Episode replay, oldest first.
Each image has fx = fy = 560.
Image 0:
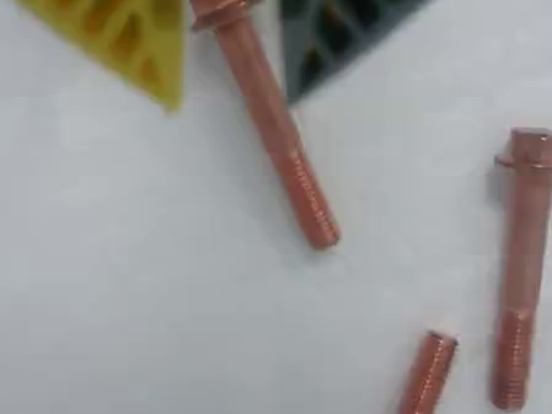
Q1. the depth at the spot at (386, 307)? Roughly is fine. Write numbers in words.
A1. Thirty centimetres

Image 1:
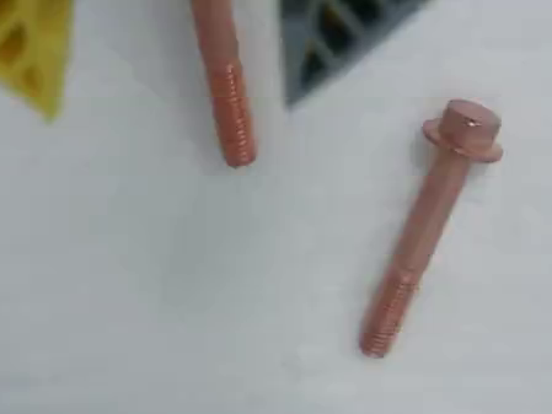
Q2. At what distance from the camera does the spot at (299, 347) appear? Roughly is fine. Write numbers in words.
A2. Twenty-three centimetres

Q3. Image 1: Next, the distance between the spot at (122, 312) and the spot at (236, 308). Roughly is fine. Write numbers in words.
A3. Five centimetres

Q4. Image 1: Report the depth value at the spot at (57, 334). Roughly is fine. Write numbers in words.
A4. Twenty-three centimetres

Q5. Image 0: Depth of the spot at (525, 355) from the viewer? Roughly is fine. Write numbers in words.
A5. Twenty-nine centimetres

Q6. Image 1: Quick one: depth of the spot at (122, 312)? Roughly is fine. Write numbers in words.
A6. Twenty-three centimetres

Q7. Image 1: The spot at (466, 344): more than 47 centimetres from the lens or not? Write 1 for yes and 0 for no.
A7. 0

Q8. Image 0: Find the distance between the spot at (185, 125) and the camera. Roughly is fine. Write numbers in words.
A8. Thirty-three centimetres

